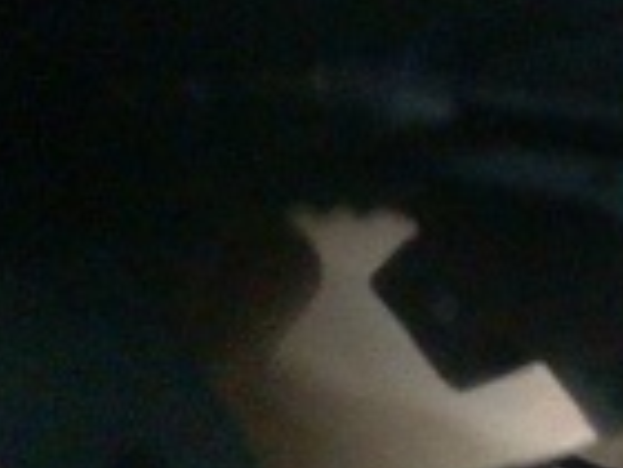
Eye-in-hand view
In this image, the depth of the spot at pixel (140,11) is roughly 5.1 cm.
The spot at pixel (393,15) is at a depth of 5.1 cm.
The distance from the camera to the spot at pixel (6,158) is 5.4 cm.
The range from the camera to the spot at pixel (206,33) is 5.2 cm.
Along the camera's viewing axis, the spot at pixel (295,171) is 5.5 cm out.
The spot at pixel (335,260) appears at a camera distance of 5.6 cm.
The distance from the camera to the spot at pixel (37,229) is 5.5 cm.
